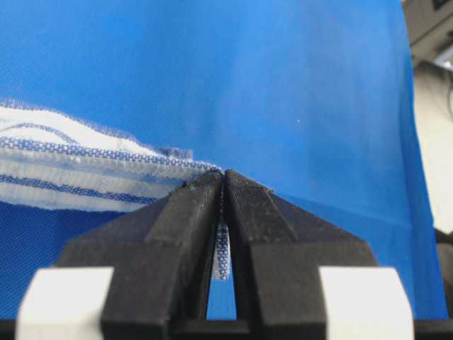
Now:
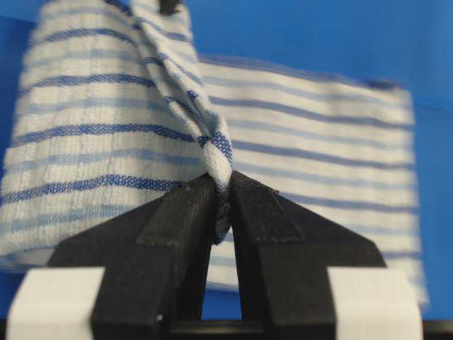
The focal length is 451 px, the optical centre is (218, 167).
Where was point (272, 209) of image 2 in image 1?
on the gripper
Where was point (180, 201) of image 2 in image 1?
on the gripper
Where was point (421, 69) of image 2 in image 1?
[214, 132]
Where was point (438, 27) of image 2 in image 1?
[237, 90]
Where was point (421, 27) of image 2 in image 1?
[220, 88]
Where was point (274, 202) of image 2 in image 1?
on the gripper
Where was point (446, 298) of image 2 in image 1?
out of view
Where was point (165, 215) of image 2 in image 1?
on the gripper
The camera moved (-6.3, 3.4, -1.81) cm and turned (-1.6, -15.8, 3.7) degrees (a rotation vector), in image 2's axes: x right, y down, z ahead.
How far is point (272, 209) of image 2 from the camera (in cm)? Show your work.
In image 1: it moves with the camera, so can't triangulate
Estimated depth ≈ 10.3 cm
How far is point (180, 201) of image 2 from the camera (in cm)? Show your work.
In image 1: it moves with the camera, so can't triangulate
Estimated depth ≈ 11.0 cm
